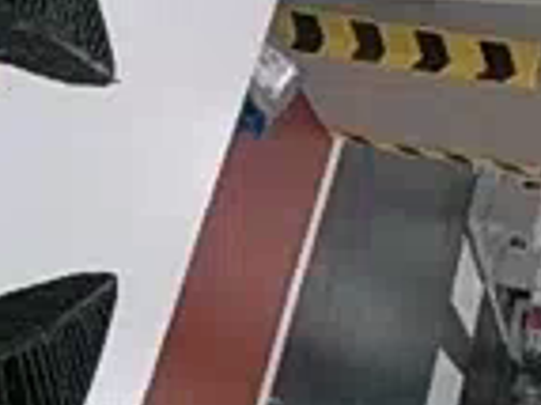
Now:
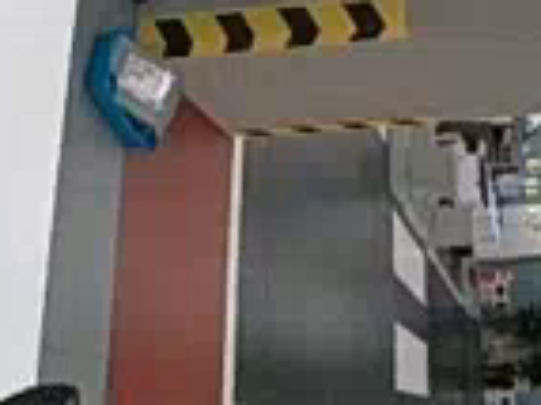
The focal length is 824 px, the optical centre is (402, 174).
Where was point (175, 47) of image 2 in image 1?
[305, 42]
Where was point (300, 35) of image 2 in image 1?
[429, 61]
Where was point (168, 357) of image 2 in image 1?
[222, 338]
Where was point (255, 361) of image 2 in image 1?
[299, 355]
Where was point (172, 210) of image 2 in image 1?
[261, 196]
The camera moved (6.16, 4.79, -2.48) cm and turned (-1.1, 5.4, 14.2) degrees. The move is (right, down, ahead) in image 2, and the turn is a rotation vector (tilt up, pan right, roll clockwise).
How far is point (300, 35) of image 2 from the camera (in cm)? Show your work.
In image 1: (429, 61)
Lens distortion: small
With the camera's turn undone = (429, 61) rotated by (1.1, -5.4, -14.2) degrees = (321, 51)
Shift in x = 321 - 300 = 21 px
Pixels from centre = 321 - 402 = -81 px
Depth = (focal length * move right - pixels from centre * move ahead) / shift = (824 * 6.16 - (-81) * (-2.48)) / 21 = (5075.84 - 200.88) / 21 = 4874.96 / 21 = 232.1 cm
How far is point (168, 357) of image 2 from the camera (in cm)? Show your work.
In image 1: (222, 338)
Lens distortion: small
With the camera's turn undone = (222, 338) rotated by (1.1, -5.4, -14.2) degrees = (186, 375)
Shift in x = 186 - 168 = 18 px
Pixels from centre = 186 - 402 = -216 px
Depth = (focal length * move right - pixels from centre * move ahead) / shift = (824 * 6.16 - (-216) * (-2.48)) / 18 = (5075.84 - 535.68) / 18 = 4540.16 / 18 = 252.2 cm
